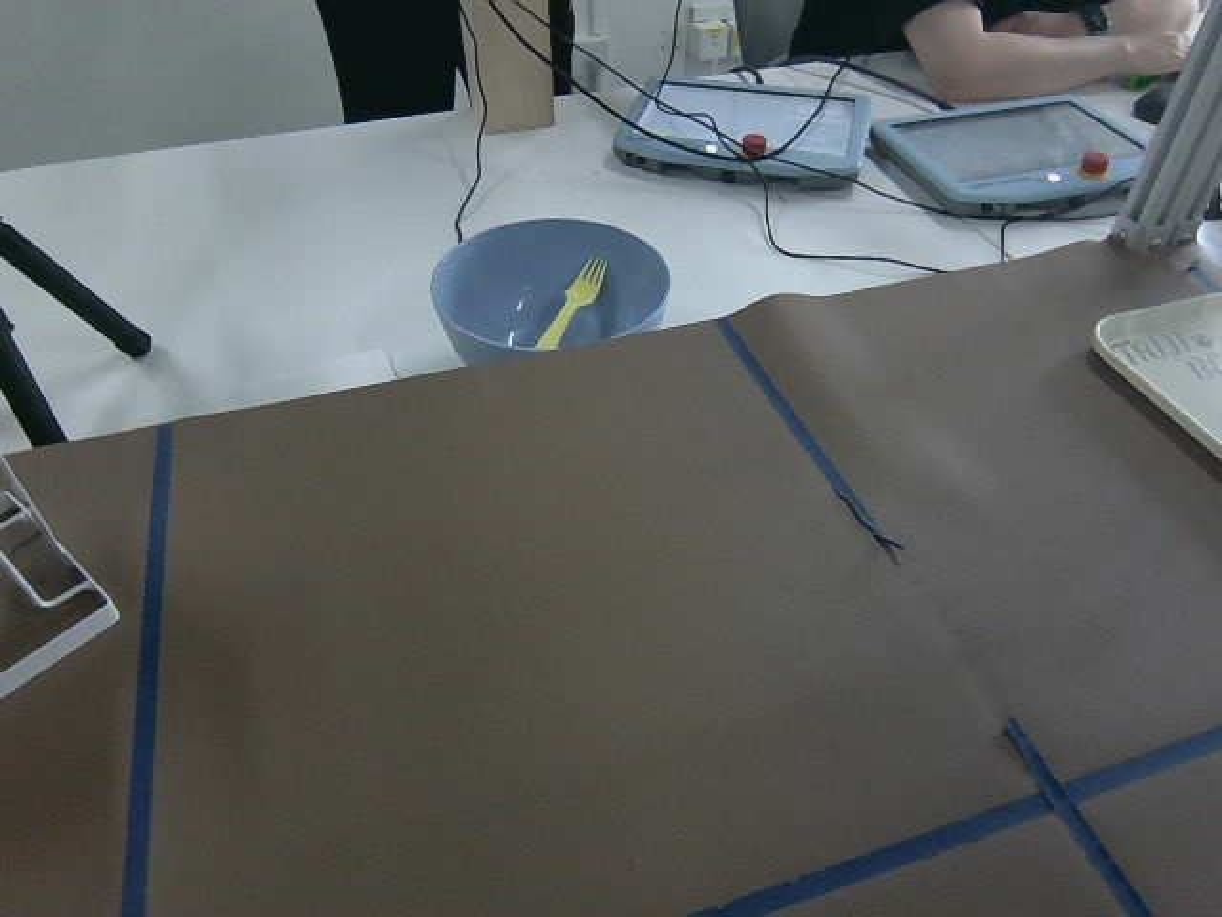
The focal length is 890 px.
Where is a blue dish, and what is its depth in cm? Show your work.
Location: (548, 298)
Endpoints: (434, 307), (662, 260)
Span in pixels = sqrt((662 - 434)**2 + (307 - 260)**2) = 233 px
Actual span ~ 19.5 cm
Depth = focal length * actual span / span in pixels = 890 * 19.5 / 233 = 74.5 cm
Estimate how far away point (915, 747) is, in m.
0.425
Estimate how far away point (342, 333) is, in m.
0.828
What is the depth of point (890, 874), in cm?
38.2
